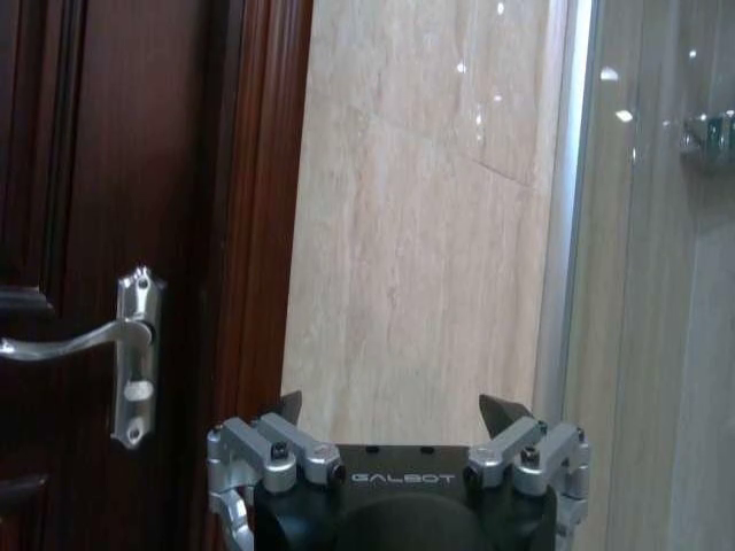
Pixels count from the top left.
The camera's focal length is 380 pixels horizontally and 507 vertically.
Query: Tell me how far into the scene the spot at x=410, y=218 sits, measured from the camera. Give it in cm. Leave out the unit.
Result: 47.2
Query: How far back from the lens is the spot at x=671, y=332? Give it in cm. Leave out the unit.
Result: 99.4
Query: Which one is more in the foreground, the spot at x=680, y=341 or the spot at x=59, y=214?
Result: spot at x=59, y=214
